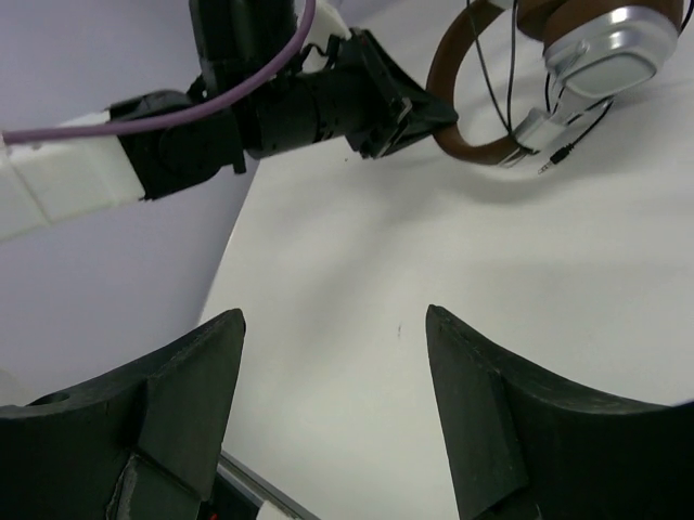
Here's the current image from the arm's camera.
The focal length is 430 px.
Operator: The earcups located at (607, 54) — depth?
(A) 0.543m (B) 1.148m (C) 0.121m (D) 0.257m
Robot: D
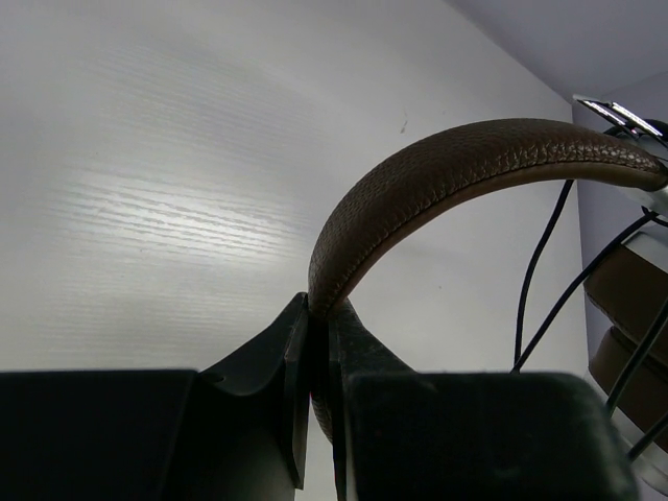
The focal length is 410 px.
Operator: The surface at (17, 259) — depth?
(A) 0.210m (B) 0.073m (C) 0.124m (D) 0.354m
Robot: A
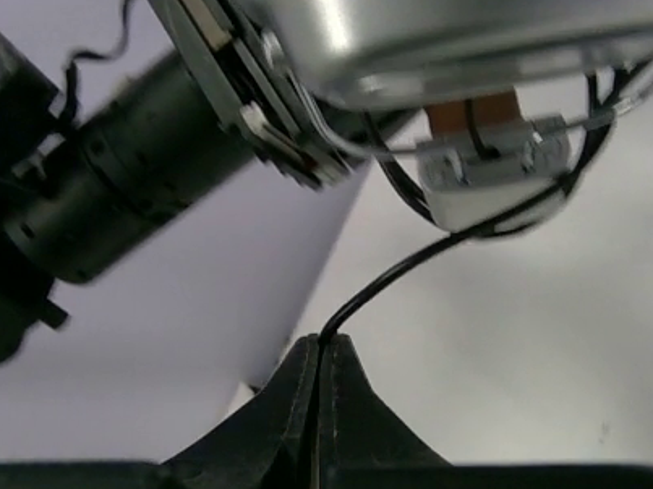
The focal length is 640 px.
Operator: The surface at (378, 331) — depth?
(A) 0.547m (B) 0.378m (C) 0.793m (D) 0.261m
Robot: A
